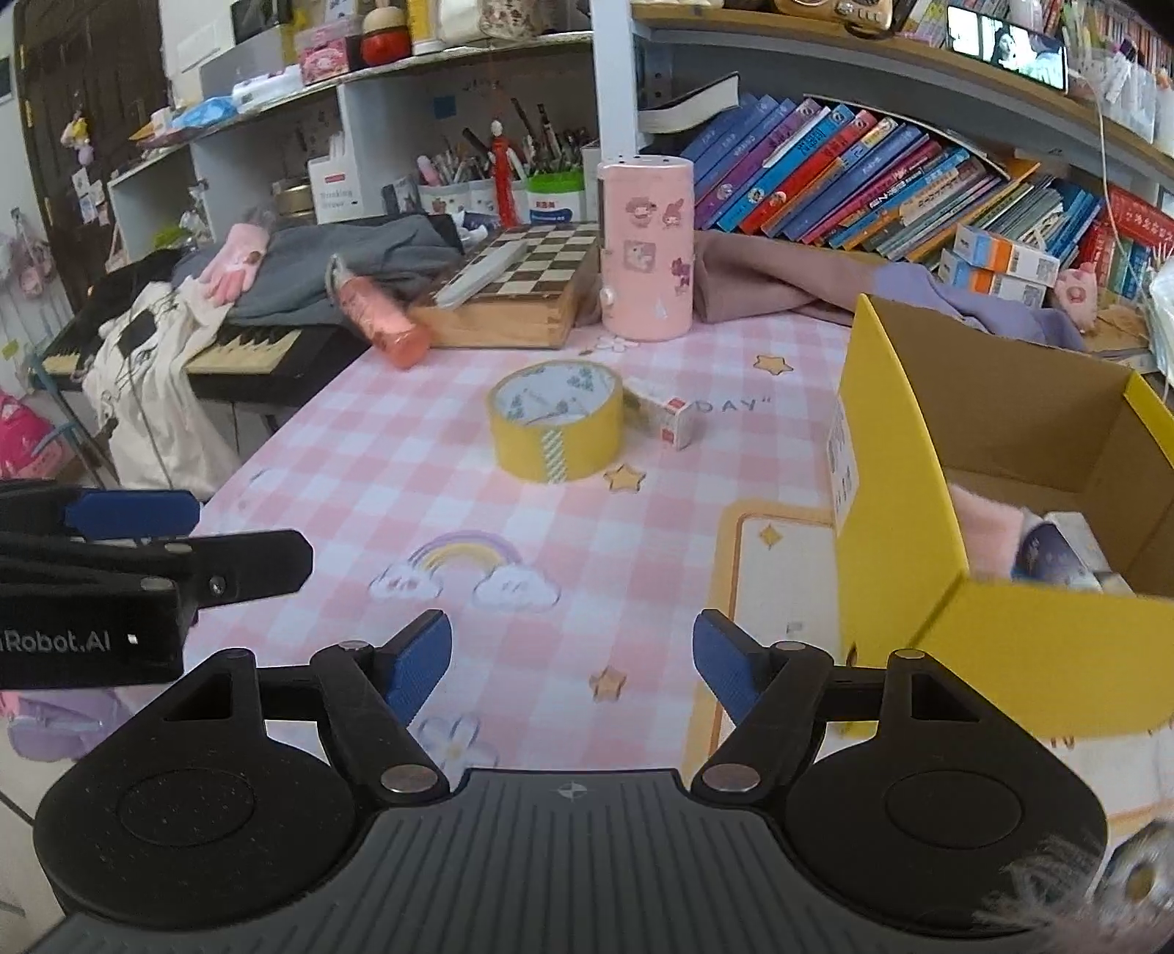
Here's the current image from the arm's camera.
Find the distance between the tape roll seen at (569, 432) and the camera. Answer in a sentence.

Seen from the camera, the tape roll seen at (569, 432) lies at a depth of 32.0 cm.

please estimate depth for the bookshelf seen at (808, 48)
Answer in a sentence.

The estimated depth of the bookshelf seen at (808, 48) from the camera is 44.1 cm.

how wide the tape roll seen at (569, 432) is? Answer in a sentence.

The true width of the tape roll seen at (569, 432) is 8.2 cm.

